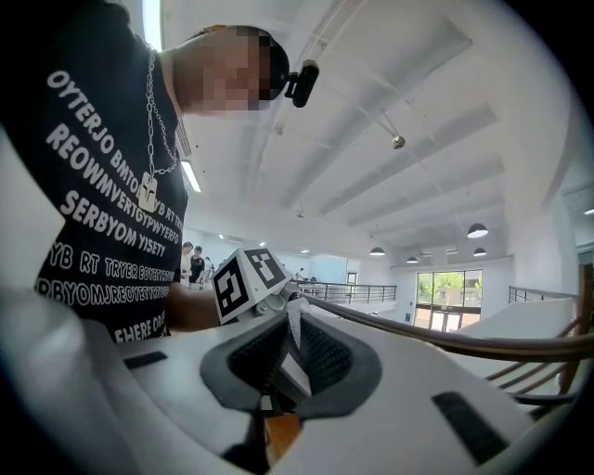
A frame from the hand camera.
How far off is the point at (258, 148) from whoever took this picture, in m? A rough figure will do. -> 2.42 m
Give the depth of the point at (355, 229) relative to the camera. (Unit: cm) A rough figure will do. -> 562 cm
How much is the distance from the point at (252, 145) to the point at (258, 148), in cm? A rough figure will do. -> 18 cm
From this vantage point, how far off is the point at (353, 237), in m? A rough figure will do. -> 5.58 m
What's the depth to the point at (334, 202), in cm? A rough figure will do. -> 467 cm
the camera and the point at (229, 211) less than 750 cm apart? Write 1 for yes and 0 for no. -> 1
